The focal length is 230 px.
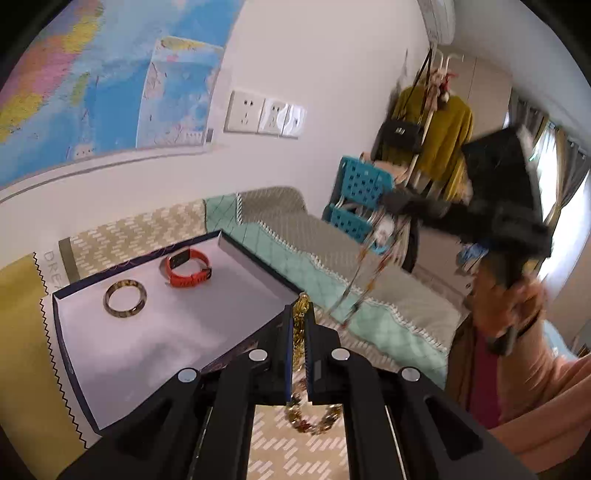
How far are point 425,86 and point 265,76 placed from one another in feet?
3.139

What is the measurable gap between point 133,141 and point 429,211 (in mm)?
386

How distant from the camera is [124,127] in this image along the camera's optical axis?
0.731 feet

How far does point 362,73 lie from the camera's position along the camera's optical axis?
24.35 inches

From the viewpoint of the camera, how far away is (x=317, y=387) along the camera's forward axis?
69 millimetres

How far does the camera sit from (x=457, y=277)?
1832 mm

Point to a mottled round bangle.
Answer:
(125, 298)

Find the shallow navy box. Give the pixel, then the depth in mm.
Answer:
[259, 266], 342 mm

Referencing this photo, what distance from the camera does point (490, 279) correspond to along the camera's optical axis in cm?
14.8

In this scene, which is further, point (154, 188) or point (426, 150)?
point (426, 150)

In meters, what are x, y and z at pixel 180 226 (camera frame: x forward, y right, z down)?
(0.386, -0.219, -0.055)

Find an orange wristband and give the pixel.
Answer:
[187,272]

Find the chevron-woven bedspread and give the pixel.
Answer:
(296, 454)

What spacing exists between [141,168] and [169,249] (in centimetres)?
14.8

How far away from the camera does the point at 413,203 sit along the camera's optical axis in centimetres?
12.1

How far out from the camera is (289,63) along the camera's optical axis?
1.264ft

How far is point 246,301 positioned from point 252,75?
426mm

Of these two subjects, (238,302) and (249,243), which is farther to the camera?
(249,243)

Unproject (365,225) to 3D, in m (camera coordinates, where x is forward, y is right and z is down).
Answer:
(0.877, 0.279, -0.121)

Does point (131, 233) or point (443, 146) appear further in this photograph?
point (443, 146)

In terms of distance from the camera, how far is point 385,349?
285 millimetres

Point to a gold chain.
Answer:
[300,334]
